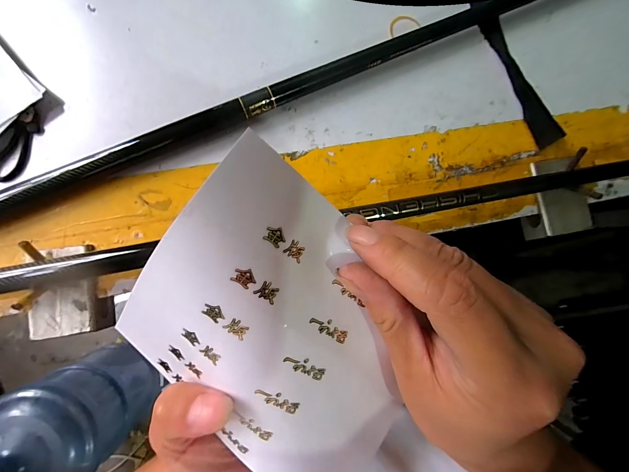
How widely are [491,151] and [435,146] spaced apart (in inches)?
2.50

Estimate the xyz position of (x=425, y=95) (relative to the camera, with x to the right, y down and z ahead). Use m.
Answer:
(0.122, -0.156, 0.323)

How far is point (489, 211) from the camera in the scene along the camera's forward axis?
0.32m

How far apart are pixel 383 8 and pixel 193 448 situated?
1.409ft

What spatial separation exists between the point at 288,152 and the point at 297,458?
257mm

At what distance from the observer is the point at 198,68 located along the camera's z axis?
0.31 meters

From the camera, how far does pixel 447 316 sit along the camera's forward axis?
0.311ft

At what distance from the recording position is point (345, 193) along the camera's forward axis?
0.31 metres

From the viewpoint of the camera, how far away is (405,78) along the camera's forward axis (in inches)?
12.55

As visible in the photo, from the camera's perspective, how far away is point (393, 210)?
279 millimetres

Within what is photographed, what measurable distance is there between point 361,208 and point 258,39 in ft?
0.71

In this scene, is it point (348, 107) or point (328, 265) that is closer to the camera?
point (328, 265)

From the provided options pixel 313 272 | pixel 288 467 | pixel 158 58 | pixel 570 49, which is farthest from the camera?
pixel 570 49

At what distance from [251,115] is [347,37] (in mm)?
140

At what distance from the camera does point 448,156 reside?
0.32 metres

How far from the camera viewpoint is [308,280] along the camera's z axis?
12.3 cm

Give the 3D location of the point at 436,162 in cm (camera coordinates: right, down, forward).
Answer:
(13.3, -8.1, 32.1)

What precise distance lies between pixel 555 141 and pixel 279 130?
304 millimetres

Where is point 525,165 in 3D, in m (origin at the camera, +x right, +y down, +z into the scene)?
(0.234, -0.078, 0.324)

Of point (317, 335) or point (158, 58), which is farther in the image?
point (158, 58)

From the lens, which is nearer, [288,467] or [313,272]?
[313,272]

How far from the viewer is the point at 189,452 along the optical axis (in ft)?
0.46

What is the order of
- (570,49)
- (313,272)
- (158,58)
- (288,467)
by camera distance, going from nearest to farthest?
(313,272) → (288,467) → (158,58) → (570,49)
